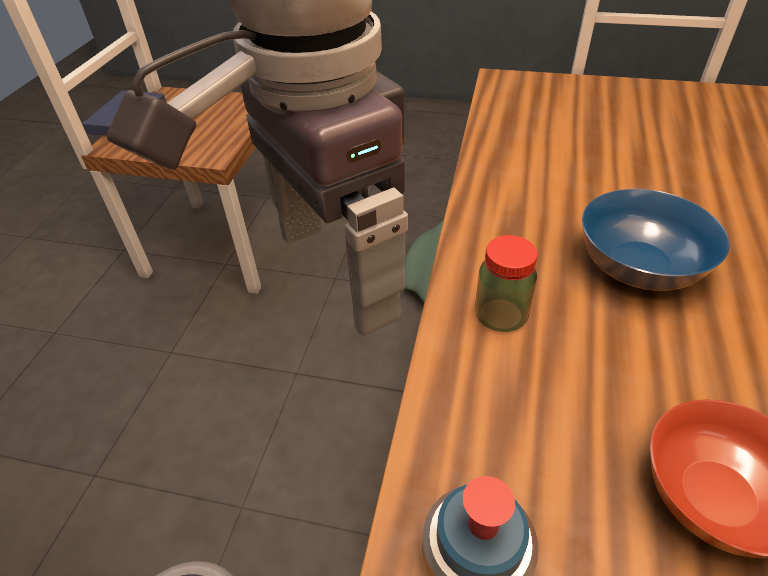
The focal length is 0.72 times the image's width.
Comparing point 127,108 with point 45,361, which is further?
point 45,361

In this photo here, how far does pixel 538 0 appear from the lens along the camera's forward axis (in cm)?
237.6

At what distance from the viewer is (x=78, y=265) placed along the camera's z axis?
197.7 cm

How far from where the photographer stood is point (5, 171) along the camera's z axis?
7.977ft

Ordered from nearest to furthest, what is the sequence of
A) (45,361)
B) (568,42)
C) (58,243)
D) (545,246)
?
(545,246)
(45,361)
(58,243)
(568,42)

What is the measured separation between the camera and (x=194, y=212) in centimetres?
217.7

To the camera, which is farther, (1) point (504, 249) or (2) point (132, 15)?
(2) point (132, 15)

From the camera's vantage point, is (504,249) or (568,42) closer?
(504,249)

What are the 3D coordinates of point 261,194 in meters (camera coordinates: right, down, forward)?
(-0.492, -0.376, 2.249)

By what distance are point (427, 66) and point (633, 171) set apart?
1.96 m

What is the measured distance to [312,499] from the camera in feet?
4.41

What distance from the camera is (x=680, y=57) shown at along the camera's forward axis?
2410 millimetres

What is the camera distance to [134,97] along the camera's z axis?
0.752 ft

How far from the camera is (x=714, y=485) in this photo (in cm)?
54.0

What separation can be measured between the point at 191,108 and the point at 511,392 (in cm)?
49.3

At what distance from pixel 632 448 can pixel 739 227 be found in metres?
0.44

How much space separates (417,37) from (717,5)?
123.4cm

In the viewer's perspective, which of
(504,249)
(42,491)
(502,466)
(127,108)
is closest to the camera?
(127,108)

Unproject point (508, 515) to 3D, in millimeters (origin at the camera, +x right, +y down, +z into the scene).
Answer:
(95, 173, 426)

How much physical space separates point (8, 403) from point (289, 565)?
3.123 ft

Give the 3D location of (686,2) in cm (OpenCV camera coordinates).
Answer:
(122.4, -115.5, 226.3)

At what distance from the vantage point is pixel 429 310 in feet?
2.38

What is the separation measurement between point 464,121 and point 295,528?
77.37 inches
